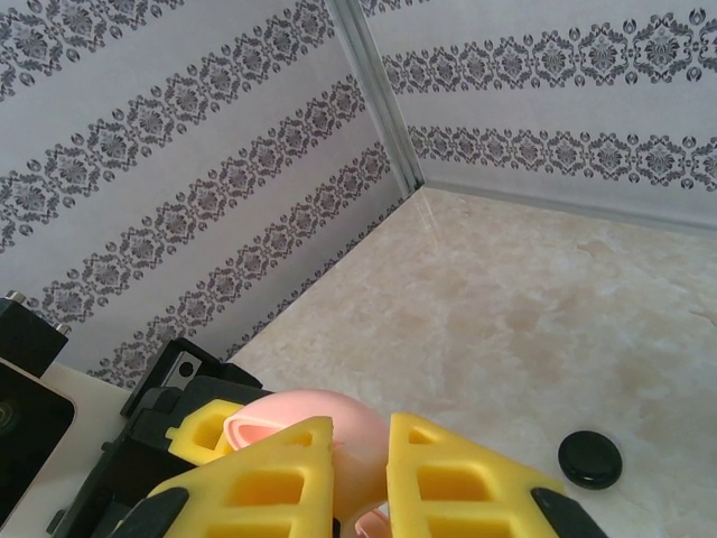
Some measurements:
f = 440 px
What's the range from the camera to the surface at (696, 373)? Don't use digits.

Four hundred three millimetres

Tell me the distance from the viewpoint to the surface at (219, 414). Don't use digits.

One hundred thirty-five millimetres

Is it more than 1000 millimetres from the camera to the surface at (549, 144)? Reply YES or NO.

NO

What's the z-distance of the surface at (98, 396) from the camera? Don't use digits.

One hundred fifty-four millimetres

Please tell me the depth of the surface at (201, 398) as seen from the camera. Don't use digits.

One hundred forty-two millimetres

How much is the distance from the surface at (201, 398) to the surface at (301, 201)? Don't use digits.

Six hundred sixty-nine millimetres

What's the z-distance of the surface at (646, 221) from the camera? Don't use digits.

Five hundred sixty-eight millimetres

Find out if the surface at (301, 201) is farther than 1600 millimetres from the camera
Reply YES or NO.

NO

